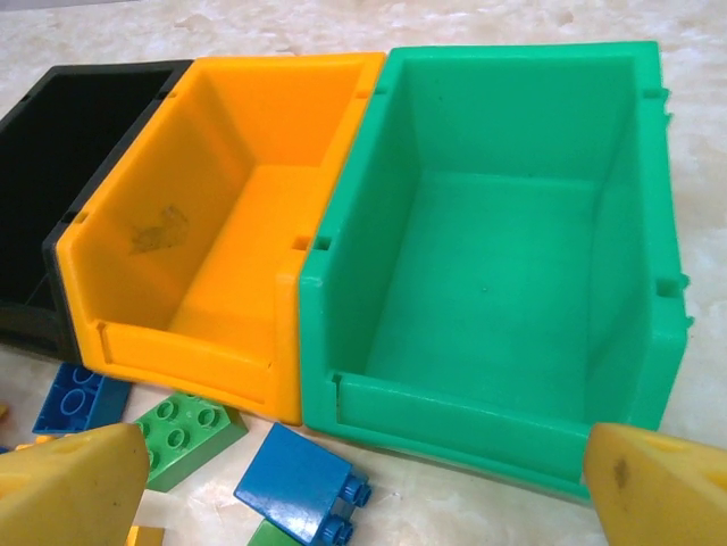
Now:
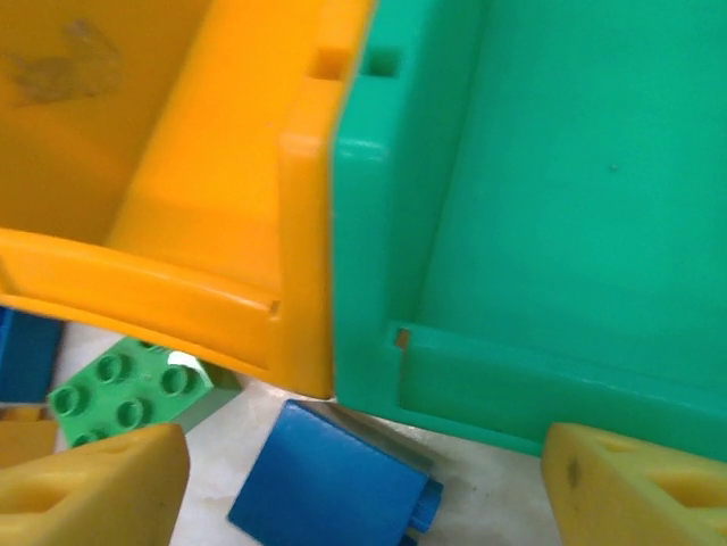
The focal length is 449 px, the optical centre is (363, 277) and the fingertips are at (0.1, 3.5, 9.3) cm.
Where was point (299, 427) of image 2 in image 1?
[280, 437]
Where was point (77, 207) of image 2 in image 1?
[154, 311]
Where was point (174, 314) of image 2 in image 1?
[208, 372]
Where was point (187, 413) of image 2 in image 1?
[213, 440]
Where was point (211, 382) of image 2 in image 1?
[229, 420]
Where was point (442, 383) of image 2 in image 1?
[358, 403]
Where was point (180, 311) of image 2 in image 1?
[211, 369]
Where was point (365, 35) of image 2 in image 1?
[317, 231]
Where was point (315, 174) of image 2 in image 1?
[294, 291]
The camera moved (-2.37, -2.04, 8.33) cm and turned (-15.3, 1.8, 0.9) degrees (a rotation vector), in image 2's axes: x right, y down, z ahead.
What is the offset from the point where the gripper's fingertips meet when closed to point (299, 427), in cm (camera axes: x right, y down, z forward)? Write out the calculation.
In image 1: (280, 437)
Lens distortion: small
Corrected for the turn = (280, 437) rotated by (15.3, -1.8, -0.9) degrees = (272, 313)
Shift in y = 313 − 427 = -114 px
Pixels from centre = 313 − 277 = 36 px
Depth = (focal length × move down − pixels from centre × move ahead) ÷ shift = (449 × (-2.04) − 36 × 8.33) ÷ (-114) = (-915.96 − 299.88) ÷ (-114) = -1215.84 ÷ (-114) = 10.7 cm
Right of the camera = (x − centre x) × depth ÷ focal length = (299 − 363) × 10.7 ÷ 449 = -1.5 cm
Down from the camera = (y − centre y) × depth ÷ focal length = (427 − 277) × 10.7 ÷ 449 = 3.6 cm
From the fingertips = (right, down, depth) − fingertips = (-1.5, 3.6, 10.7) − (0.1, 3.5, 9.3) = (-1.6, 0.1, 1.4) cm
Is that point where the fingertips would close? maybe
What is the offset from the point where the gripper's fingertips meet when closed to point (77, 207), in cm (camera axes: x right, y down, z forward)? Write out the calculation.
In image 1: (154, 311)
Lens distortion: small
Corrected for the turn = (154, 311) rotated by (15.3, -1.8, -0.9) degrees = (133, 193)
Shift in x = 133 − 77 = 56 px
Pixels from centre = 133 − 363 = -230 px
Depth = (focal length × move right − pixels from centre × move ahead) ÷ shift = (449 × (-2.37) − (-230) × 8.33) ÷ 56 = (-1064.13 − (-1915.9)) ÷ 56 = 851.77 ÷ 56 = 15.2 cm
Right of the camera = (x − centre x) × depth ÷ focal length = (77 − 363) × 15.2 ÷ 449 = -9.7 cm
Down from the camera = (y − centre y) × depth ÷ focal length = (207 − 277) × 15.2 ÷ 449 = -2.4 cm
From the fingertips = (right, down, depth) − fingertips = (-9.7, -2.4, 15.2) − (0.1, 3.5, 9.3) = (-9.8, -5.9, 5.9) cm
Is that point where the fingertips would close? no
